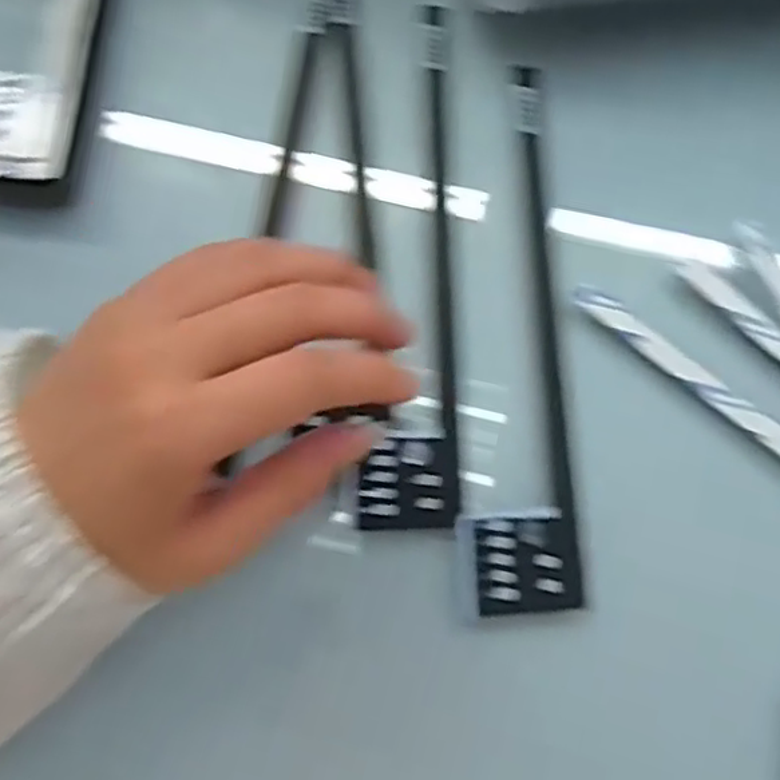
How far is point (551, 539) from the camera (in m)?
0.329
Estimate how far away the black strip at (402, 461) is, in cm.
34.0
